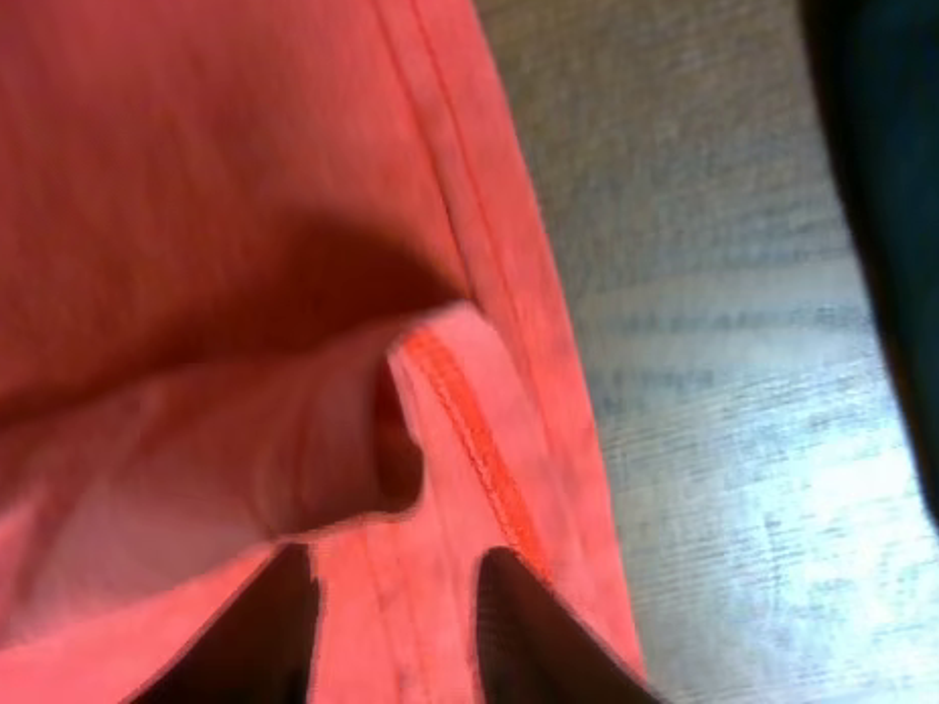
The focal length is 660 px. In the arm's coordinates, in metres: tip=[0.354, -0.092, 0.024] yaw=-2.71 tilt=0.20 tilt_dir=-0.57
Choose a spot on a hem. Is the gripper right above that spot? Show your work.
Hem: at (441, 461)
Where the gripper would land: (410, 484)
Gap right in the picture ~ 0.006 m
Gap up in the picture ~ 0.005 m
Picture right, in the arm's axes = (cos(yaw), sin(yaw)) = (cos(-2.71), sin(-2.71)) = (-0.908, -0.418)
Picture up, in the arm's axes = (-sin(yaw), cos(yaw)) = (0.418, -0.908)
Move = gap right * picture right + gap up * picture up = 0.006 * (-0.908, -0.418) + 0.005 * (0.418, -0.908) = (-0.003, -0.007) m
Target = tip + move = (0.354, -0.092) + (-0.003, -0.007) = (0.351, -0.099) m
Length of the move = sqrt((-0.003)**2 + (-0.007)**2) = 0.008 m
Lined up (within 0.02 m)? 0.008 < 0.02, so yes
